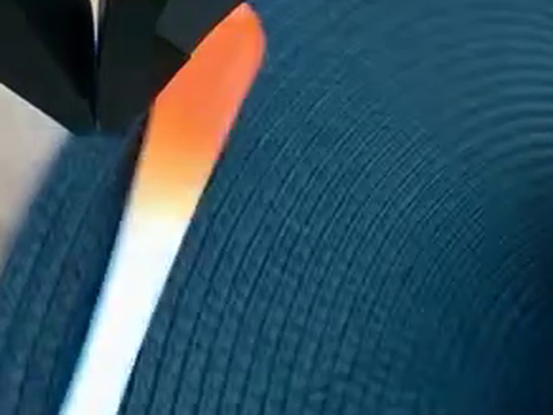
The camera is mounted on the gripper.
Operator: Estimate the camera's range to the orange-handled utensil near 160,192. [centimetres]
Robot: approximately 11.7 centimetres
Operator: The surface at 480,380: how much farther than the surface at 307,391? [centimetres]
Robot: approximately 3.0 centimetres
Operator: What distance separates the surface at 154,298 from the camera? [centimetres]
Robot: approximately 11.3 centimetres
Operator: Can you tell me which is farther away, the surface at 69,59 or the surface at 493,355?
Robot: the surface at 493,355
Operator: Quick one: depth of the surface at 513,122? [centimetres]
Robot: approximately 19.5 centimetres
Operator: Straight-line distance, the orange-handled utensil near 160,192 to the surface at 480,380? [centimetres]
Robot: approximately 9.6 centimetres
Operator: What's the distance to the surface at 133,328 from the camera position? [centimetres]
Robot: approximately 11.0 centimetres
